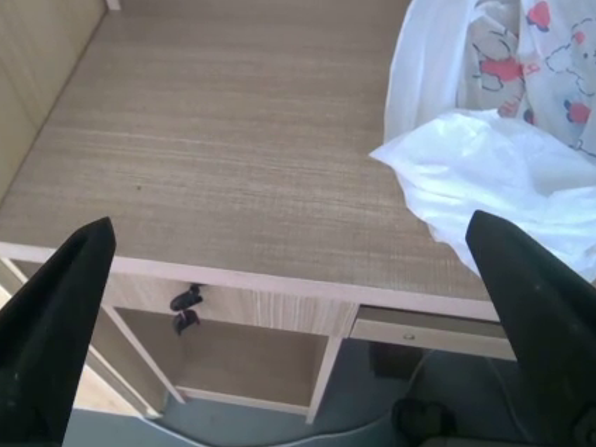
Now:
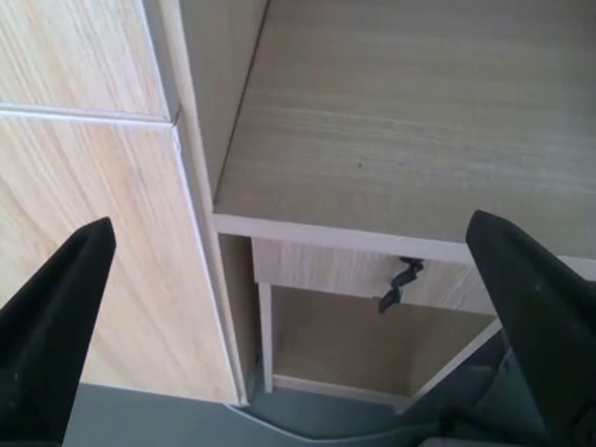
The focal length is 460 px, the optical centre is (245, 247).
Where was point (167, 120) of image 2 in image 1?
out of view
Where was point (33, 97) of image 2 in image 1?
out of view
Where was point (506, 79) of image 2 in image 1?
[310, 96]
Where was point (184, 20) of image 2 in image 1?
out of view
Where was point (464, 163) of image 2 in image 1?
[243, 184]
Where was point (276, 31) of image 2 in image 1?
[99, 52]
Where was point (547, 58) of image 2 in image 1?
[358, 74]
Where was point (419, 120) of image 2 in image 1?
[212, 140]
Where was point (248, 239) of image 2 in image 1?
hidden
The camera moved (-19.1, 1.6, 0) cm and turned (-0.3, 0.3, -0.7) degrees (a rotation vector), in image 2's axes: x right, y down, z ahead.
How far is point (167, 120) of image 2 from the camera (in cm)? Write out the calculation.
Match in image 1: out of view, so can't triangulate
Estimated depth ≈ 27.3 cm
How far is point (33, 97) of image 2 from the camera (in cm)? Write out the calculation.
Match in image 1: out of view, so can't triangulate
Estimated depth ≈ 27.2 cm
